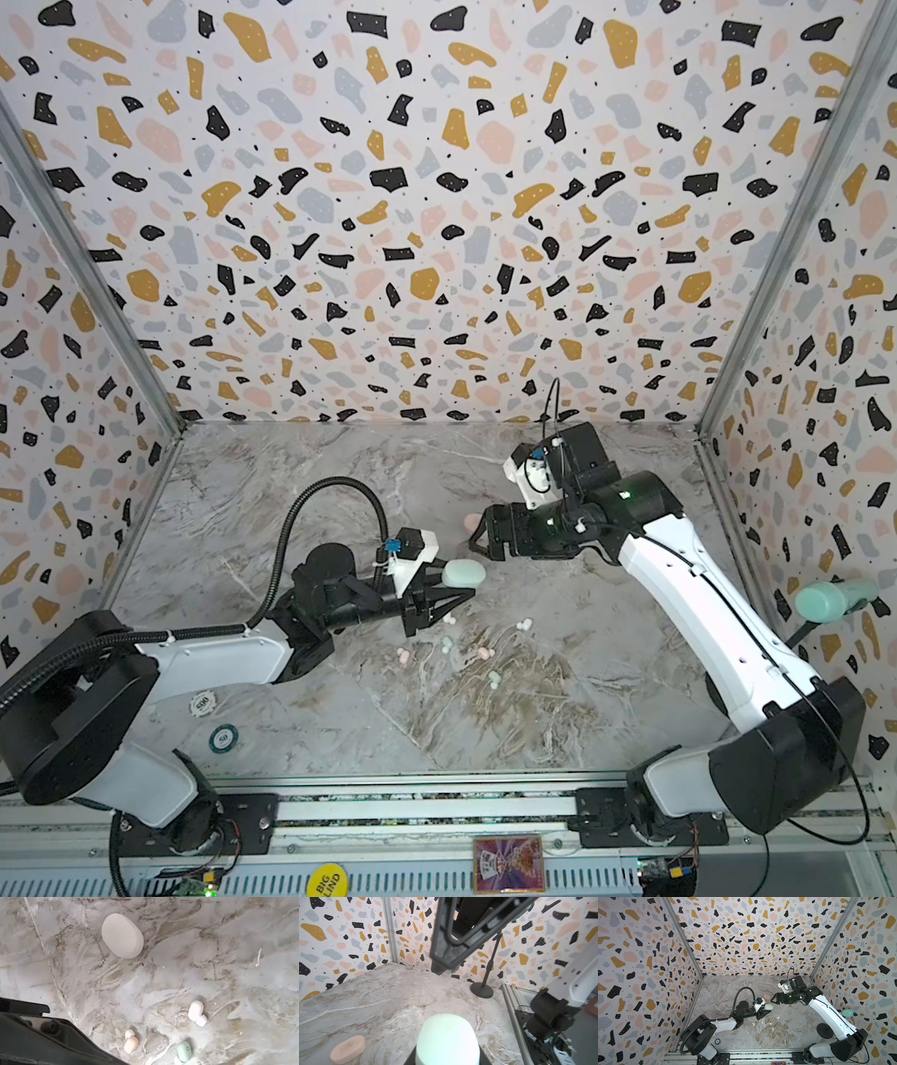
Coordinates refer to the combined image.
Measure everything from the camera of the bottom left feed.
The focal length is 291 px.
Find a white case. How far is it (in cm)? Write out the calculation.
Location: (122, 934)
Endpoints: (106, 917), (137, 955)
Apparent span = √((137 - 106)² + (955 - 917)²) = 49 px
Real span ≈ 6.3 cm
Depth = focal length × real span / apparent span = 291 × 6.3 / 49 = 37.4 cm
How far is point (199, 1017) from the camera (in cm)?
32.6
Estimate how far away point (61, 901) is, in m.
0.450
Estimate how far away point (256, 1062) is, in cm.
30.3
